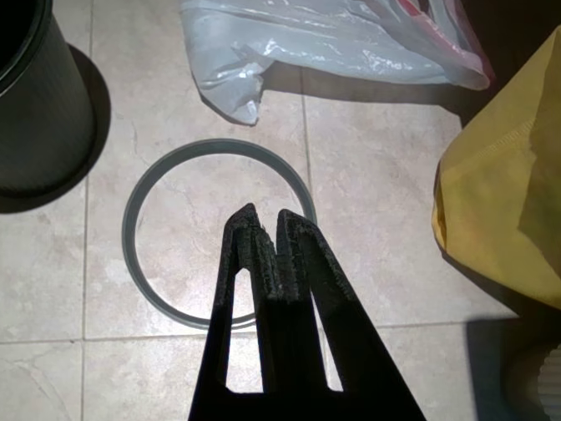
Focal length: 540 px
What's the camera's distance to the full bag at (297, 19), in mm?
723 millimeters or so.
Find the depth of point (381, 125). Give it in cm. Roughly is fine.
Maybe 77 centimeters.
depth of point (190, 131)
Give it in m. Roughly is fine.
Close to 0.75 meters.
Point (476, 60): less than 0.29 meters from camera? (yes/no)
no
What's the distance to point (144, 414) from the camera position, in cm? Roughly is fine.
64 centimeters from the camera.
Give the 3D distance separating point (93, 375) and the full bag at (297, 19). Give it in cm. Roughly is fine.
Roughly 53 centimeters.
